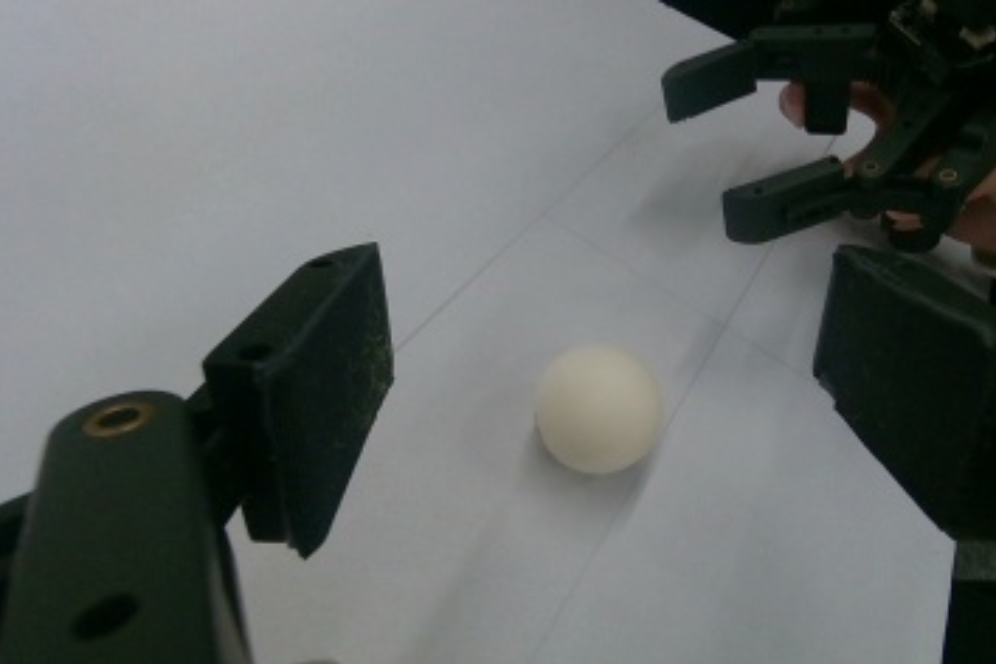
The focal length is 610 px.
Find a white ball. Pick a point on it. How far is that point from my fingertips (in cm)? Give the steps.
Where the fingertips would meet: pixel (591, 311), depth ≈ 10.8 cm
White ball: pixel (600, 412), depth ≈ 17.4 cm
Forward = object depth - fingertip depth = 17.4 - 10.8 = 6.6 cm
Right of the fingertips ≈ 0.5 cm
Down from the fingertips ≈ 2.6 cm
Straight-line distance = sqrt(forward^2 + right^2 + down^2) = sqrt(6.6^2 + 0.5^2 + 2.6^2) = 7.1 cm
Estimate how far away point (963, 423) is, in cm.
7.9
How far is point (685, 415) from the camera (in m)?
0.23
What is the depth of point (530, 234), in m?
0.26
